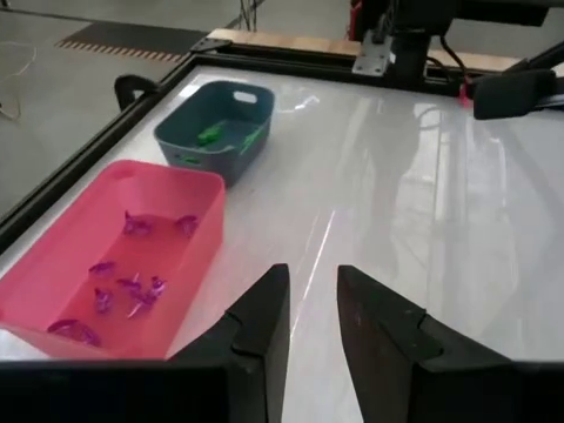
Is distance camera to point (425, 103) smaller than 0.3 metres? no
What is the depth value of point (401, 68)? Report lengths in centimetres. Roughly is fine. 60 centimetres
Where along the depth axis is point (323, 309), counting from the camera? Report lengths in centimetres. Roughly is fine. 33 centimetres
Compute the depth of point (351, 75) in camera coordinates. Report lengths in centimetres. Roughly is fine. 62 centimetres
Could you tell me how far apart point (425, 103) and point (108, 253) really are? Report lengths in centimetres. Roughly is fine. 48 centimetres
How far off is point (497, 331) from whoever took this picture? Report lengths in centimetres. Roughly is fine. 31 centimetres
